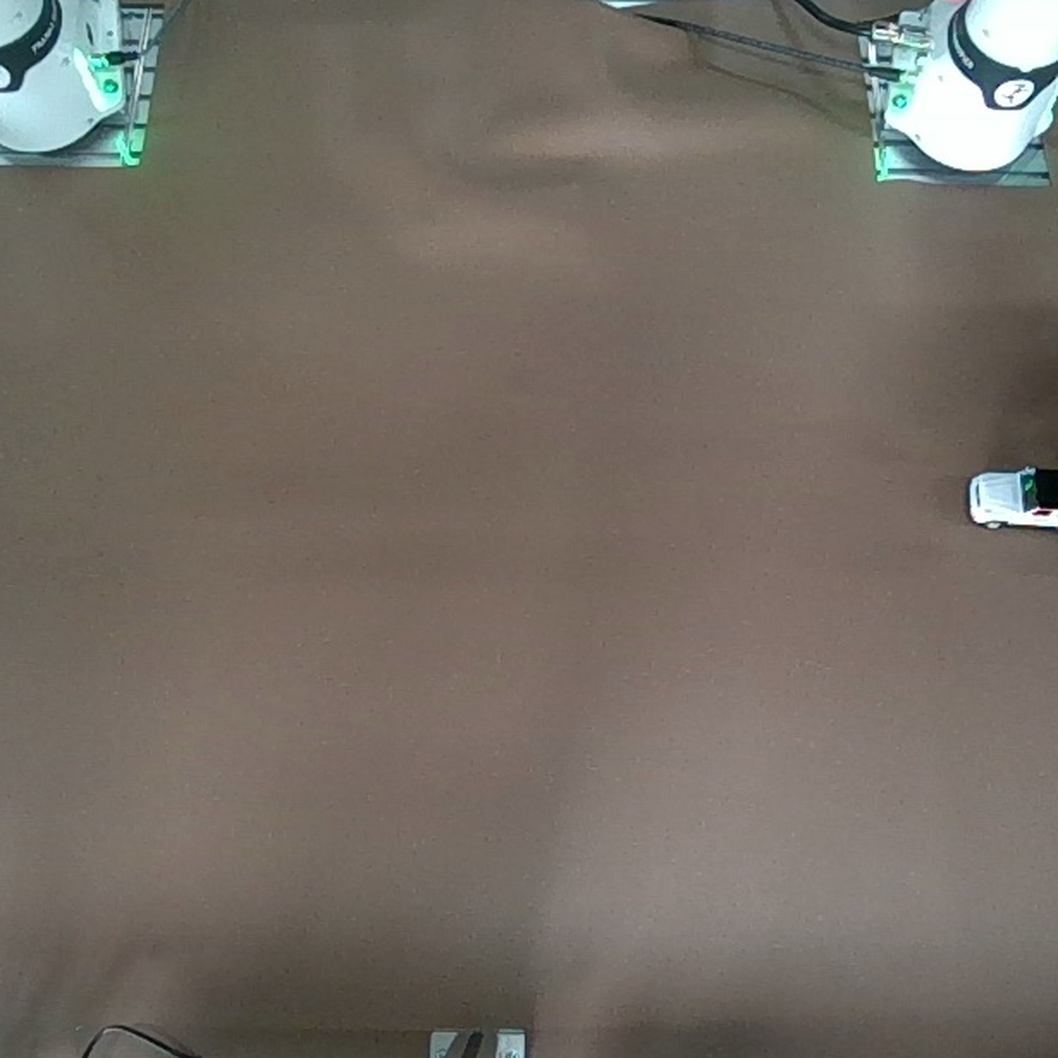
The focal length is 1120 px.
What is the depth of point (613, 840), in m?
1.020
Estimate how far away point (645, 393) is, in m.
1.161
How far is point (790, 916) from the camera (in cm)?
99.7
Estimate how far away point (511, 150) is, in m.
1.243
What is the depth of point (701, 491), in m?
1.123
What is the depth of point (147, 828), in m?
1.019
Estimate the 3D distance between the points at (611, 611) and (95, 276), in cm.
65.7
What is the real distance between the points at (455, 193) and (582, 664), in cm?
53.3
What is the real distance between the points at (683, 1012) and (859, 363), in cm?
66.2
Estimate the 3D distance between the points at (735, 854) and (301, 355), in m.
0.659
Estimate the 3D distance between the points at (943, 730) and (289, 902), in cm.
62.3
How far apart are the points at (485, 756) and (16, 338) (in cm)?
66.5
